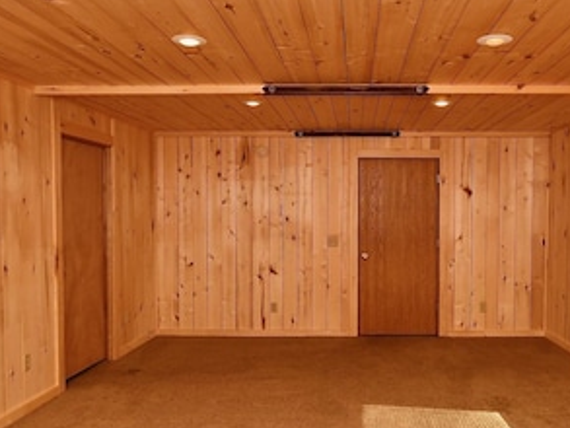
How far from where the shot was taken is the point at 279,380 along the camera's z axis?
4.06m

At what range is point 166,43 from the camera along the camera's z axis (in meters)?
2.78

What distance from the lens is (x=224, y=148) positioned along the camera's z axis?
5.70 meters

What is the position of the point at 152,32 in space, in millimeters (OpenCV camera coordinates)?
(-618, -876, 2603)

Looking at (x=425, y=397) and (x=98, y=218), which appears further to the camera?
(x=98, y=218)

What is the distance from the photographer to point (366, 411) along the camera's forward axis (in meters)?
3.34

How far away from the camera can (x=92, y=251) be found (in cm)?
463

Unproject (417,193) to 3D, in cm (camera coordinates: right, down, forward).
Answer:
(148, -22, 543)

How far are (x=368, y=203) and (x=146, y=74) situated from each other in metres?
2.85

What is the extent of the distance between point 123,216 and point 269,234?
1488mm

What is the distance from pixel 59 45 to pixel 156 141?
2.91 m

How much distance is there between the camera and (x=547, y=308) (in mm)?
5083

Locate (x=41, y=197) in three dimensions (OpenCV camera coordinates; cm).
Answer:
(-170, -11, 387)

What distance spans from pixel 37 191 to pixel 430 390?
322cm

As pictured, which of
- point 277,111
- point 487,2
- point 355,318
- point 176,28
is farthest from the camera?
point 355,318

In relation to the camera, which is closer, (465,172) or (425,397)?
(425,397)

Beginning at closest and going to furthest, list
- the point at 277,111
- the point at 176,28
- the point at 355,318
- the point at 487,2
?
1. the point at 487,2
2. the point at 176,28
3. the point at 277,111
4. the point at 355,318

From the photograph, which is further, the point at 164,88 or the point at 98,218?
the point at 98,218

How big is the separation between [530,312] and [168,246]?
4048 mm

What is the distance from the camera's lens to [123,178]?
5.05 m

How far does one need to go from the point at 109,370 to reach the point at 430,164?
12.3 feet

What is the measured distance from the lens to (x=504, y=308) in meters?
5.23

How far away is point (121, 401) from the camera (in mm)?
3744
